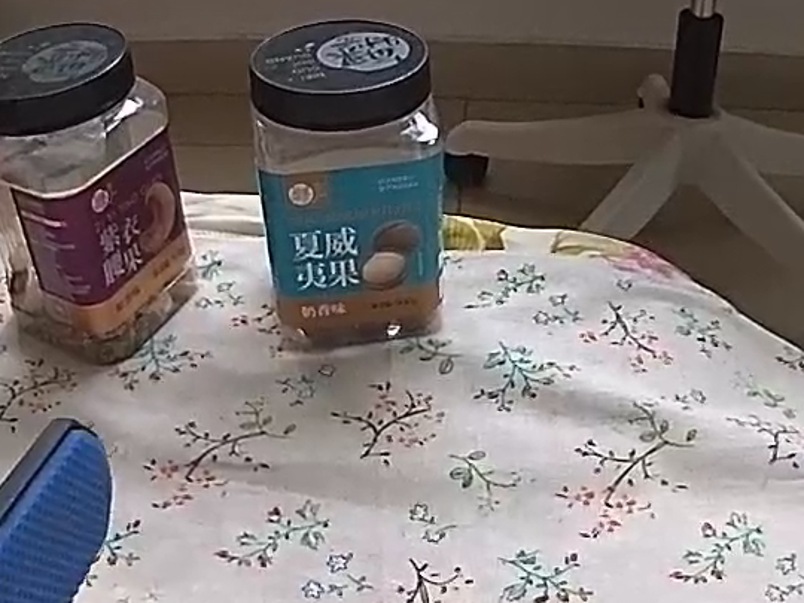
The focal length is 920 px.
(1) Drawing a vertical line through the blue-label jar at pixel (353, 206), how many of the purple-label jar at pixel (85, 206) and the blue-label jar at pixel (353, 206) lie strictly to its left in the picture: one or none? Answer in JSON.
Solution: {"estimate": "one"}
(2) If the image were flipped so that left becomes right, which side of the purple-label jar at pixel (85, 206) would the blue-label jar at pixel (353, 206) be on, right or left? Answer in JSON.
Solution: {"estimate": "left"}
